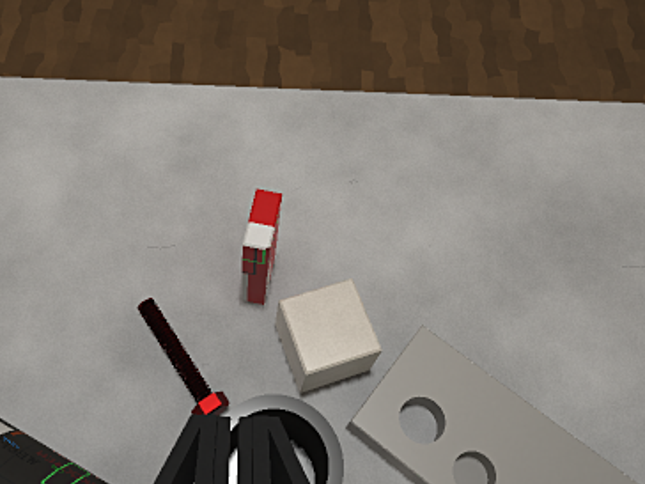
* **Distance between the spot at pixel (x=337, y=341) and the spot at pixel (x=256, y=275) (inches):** 1.6
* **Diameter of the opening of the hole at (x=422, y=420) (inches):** 0.7
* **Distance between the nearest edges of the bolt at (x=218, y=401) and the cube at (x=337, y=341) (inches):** 1.1
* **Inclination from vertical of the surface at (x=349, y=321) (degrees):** 90
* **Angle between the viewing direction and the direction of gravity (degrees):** 25
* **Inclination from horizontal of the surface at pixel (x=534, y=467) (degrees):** 0
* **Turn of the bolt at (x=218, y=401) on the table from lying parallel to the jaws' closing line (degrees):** 55
